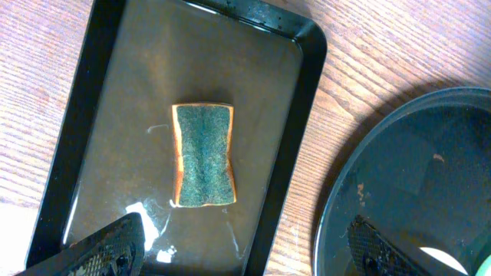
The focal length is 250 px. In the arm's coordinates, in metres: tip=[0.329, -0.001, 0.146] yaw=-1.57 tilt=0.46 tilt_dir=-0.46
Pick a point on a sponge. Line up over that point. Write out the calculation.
Sponge: pixel (204, 156)
Spot straight below the gripper: (214, 168)
Gap right in the picture ~ -0.008 m
Gap up in the picture ~ 0.011 m
Picture right, in the arm's axes = (cos(yaw), sin(yaw)) = (cos(-1.57), sin(-1.57)) = (0.001, -1.000)
Picture up, in the arm's axes = (-sin(yaw), cos(yaw)) = (1.000, 0.001)
Move = gap right * picture right + gap up * picture up = -0.008 * (0.001, -1.000) + 0.011 * (1.000, 0.001) = (0.011, 0.008) m
Target = tip + move = (0.329, -0.001) + (0.011, 0.008) = (0.340, 0.007) m
Length of the move = sqrt(0.011**2 + 0.008**2) = 0.014 m
Lined up to begin with (within 0.02 m)? 0.014 < 0.02, so yes
